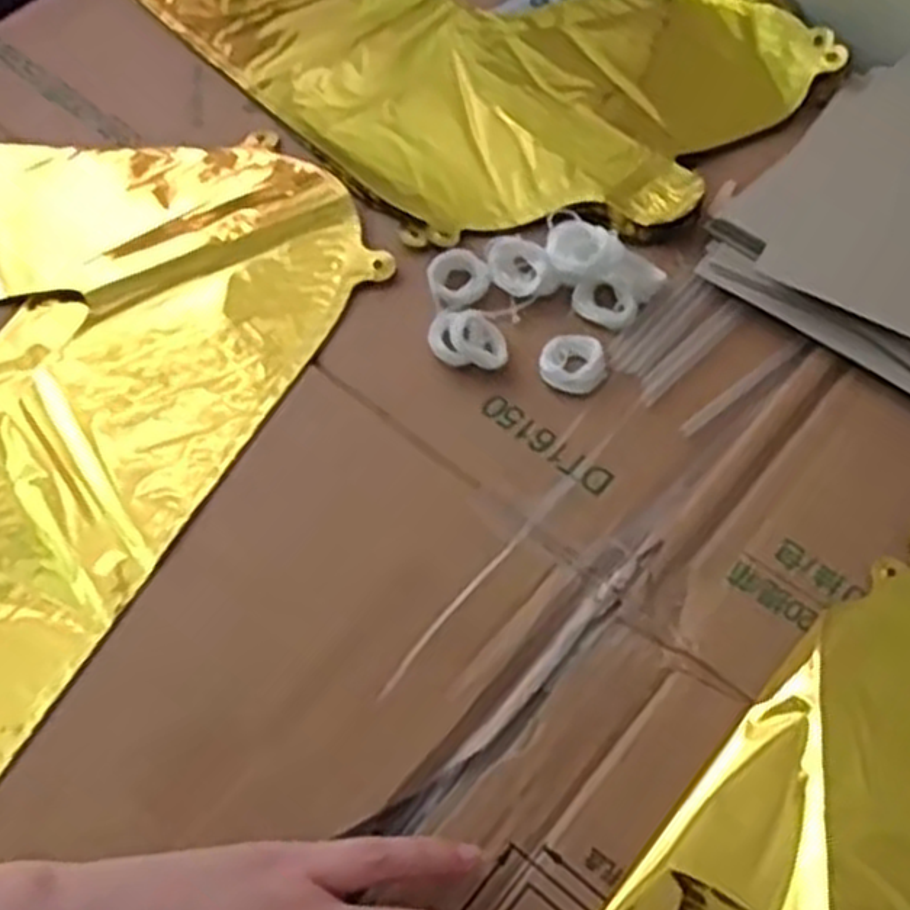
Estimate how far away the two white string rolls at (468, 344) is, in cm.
45.9
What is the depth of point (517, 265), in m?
0.473
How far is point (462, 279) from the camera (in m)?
0.470
